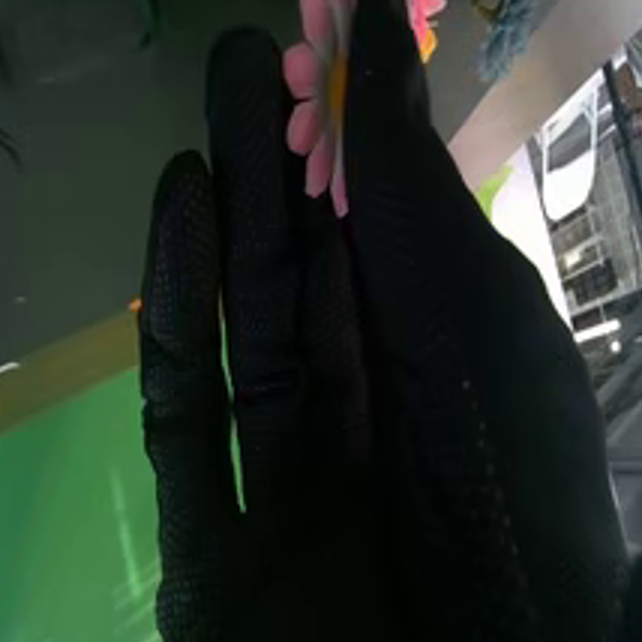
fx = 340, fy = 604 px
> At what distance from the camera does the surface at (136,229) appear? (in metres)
0.203 m.
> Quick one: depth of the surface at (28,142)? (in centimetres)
13.0 cm.
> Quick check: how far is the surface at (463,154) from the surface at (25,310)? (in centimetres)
42.2 cm.
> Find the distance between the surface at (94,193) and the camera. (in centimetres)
16.5 cm.
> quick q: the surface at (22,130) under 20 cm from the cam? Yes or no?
Yes.
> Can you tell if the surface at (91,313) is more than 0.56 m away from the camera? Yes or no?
No.
